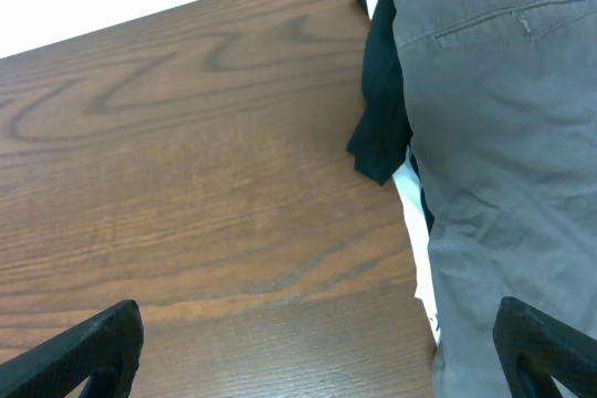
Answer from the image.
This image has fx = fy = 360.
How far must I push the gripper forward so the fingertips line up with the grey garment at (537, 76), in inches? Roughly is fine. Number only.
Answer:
8
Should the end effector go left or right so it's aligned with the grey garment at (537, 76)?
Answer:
right
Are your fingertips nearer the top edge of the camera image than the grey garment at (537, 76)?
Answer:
no
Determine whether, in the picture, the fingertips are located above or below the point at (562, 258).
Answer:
below
